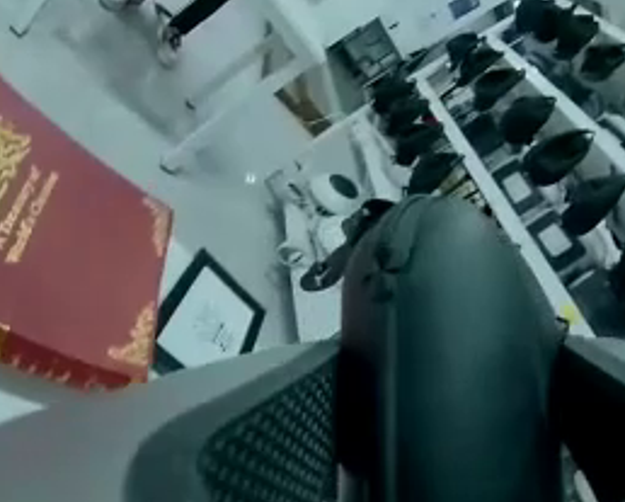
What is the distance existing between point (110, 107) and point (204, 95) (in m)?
0.516

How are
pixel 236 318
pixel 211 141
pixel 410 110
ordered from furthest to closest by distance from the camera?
pixel 211 141 → pixel 410 110 → pixel 236 318

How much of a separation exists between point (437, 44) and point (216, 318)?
526.9 centimetres

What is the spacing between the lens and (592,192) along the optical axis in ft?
2.694

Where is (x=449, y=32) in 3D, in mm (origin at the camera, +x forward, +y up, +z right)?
(4282, 3063, 1773)

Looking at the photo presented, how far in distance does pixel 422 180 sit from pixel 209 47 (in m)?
1.810

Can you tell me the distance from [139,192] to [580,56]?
5.233 ft

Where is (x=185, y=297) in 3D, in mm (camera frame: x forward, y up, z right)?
(409, -50, -134)

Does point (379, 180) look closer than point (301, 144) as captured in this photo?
Yes

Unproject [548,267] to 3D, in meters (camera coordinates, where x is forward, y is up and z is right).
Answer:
(0.924, -0.078, 0.669)

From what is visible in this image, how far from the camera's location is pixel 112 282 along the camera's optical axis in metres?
0.297

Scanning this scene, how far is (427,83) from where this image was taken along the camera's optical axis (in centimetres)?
159.3

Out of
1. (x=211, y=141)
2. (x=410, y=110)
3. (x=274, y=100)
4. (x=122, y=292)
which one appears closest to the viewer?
(x=122, y=292)

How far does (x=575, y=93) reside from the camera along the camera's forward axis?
117.7cm

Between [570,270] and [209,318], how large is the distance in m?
1.139

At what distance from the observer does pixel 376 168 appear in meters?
1.580

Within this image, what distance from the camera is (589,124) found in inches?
37.13

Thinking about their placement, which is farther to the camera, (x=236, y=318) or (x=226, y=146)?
(x=226, y=146)

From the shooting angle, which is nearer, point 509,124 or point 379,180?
point 509,124

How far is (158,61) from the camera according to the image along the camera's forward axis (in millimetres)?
1709

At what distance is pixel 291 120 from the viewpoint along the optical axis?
2866 mm

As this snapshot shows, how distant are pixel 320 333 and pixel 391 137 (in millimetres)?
891

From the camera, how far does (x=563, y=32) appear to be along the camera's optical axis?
1.084 metres
